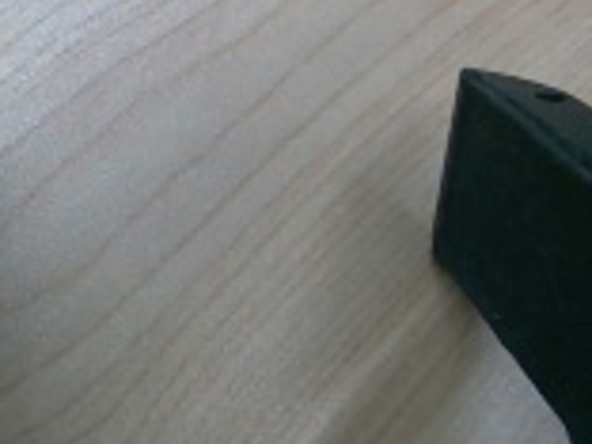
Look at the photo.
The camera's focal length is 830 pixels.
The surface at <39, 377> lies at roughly 0.09 m from the camera.
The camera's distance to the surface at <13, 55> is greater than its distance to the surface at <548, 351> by 0.03 m.
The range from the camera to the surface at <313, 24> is 0.12 m.
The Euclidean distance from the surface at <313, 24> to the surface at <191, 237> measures 0.04 m.
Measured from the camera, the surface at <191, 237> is 0.10 m away.
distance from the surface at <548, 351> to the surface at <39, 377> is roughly 0.05 m
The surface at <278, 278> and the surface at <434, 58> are 0.04 m apart.
